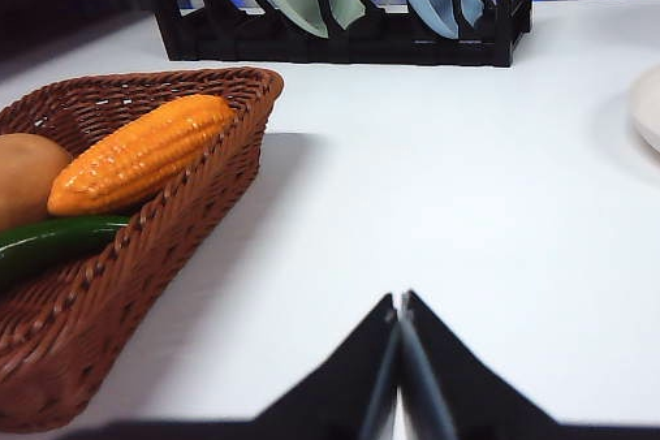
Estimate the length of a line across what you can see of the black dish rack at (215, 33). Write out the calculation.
Real span ≈ 40.2 cm
Edges: (159, 27), (531, 9)
Span in pixels = √((531 - 159)² + (27 - 9)²) = 372 px
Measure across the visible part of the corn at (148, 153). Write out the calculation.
Real span ≈ 12.3 cm
Edges: (49, 213), (228, 106)
Span in pixels = √((228 - 49)² + (213 - 106)²) = 209 px
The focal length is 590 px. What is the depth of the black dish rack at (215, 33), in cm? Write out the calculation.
Depth = focal length × real span / span in pixels = 590 × 40.2 / 372 = 63.8 cm
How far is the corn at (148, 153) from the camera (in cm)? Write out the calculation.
Depth = focal length × real span / span in pixels = 590 × 12.3 / 209 = 34.7 cm
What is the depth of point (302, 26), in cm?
58.3
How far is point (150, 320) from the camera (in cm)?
29.4
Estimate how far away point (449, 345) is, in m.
0.103
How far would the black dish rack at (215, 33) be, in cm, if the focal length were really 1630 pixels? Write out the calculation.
Depth = focal length × real span / span in pixels = 1630 × 40.2 / 372 = 176.1 cm
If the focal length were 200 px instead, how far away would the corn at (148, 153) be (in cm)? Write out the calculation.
Depth = focal length × real span / span in pixels = 200 × 12.3 / 209 = 11.8 cm
